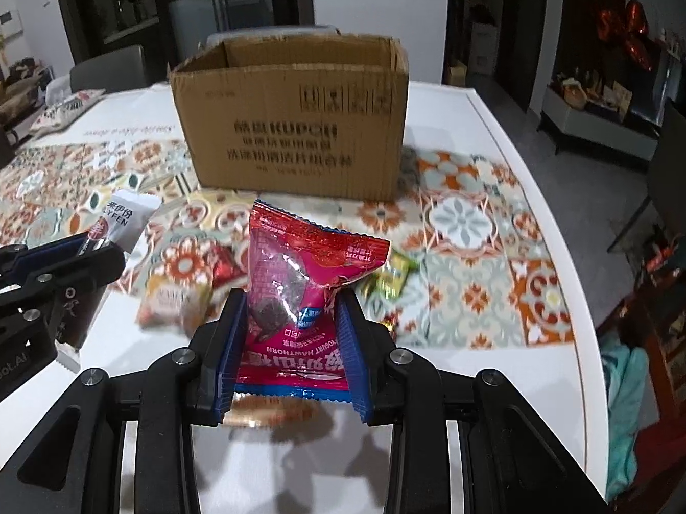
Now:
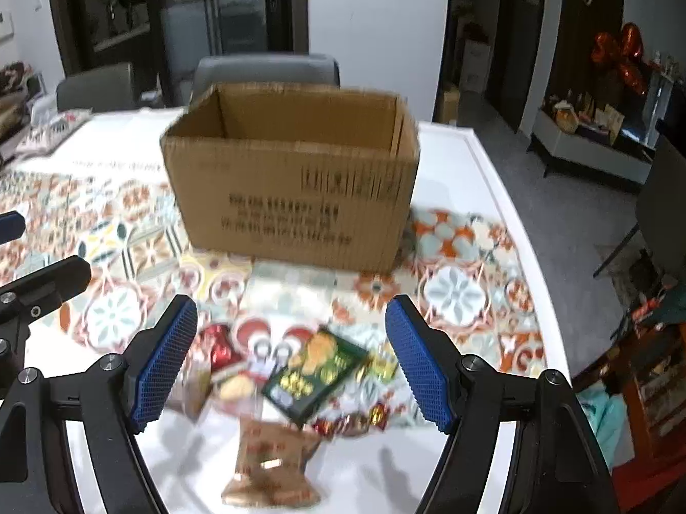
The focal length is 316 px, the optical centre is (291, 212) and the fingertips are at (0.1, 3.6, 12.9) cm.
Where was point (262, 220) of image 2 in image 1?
[266, 146]
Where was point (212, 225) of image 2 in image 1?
[219, 157]
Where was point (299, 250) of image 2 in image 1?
[302, 177]
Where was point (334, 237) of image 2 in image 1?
[335, 158]
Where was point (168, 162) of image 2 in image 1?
[178, 97]
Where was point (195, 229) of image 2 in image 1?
[203, 165]
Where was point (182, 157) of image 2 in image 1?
[190, 89]
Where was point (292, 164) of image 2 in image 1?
[290, 83]
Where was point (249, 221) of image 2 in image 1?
[253, 149]
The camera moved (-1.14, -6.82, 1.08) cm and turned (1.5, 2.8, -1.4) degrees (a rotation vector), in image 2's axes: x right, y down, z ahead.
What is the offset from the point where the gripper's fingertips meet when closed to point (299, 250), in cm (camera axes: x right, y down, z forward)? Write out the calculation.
Match in image 1: (302, 177)
Lens distortion: small
With the camera's turn undone = (302, 177) rotated by (-1.5, -2.8, 1.4) degrees = (287, 185)
Shift in y = 185 − 250 = -65 px
Pixels from centre = 185 − 212 = -27 px
Depth = (focal length × move down − pixels from centre × move ahead) ÷ shift = (316 × (-6.82) − (-27) × 1.08) ÷ (-65) = (-2155.12 − (-29.16)) ÷ (-65) = -2125.96 ÷ (-65) = 32.7 cm
Right of the camera = (x − centre x) × depth ÷ focal length = (299 − 291) × 32.7 ÷ 316 = 0.8 cm
Down from the camera = (y − centre y) × depth ÷ focal length = (250 − 212) × 32.7 ÷ 316 = 3.9 cm
Offset = (right, down, depth) − fingertips = (0.8, 3.9, 32.7) − (0.1, 3.6, 12.9) = (0.7, 0.3, 19.8) cm
Between the fingers? no
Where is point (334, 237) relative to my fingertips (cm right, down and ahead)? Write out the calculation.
Match in image 1: (335, 158)
Lens distortion: small
With the camera's turn undone = (335, 158) rotated by (-1.5, -2.8, 1.4) degrees = (320, 168)
Shift in y = 168 − 237 = -69 px
Pixels from centre = 168 − 212 = -44 px
Depth = (focal length × move down − pixels from centre × move ahead) ÷ shift = (316 × (-6.82) − (-44) × 1.08) ÷ (-69) = (-2155.12 − (-47.52)) ÷ (-69) = -2107.6 ÷ (-69) = 30.5 cm
Right of the camera = (x − centre x) × depth ÷ focal length = (334 − 291) × 30.5 ÷ 316 = 4.2 cm
Down from the camera = (y − centre y) × depth ÷ focal length = (237 − 212) × 30.5 ÷ 316 = 2.4 cm
Offset = (right, down, depth) − fingertips = (4.2, 2.4, 30.5) − (0.1, 3.6, 12.9) = (4.1, -1.2, 17.6) cm
Between the fingers? no
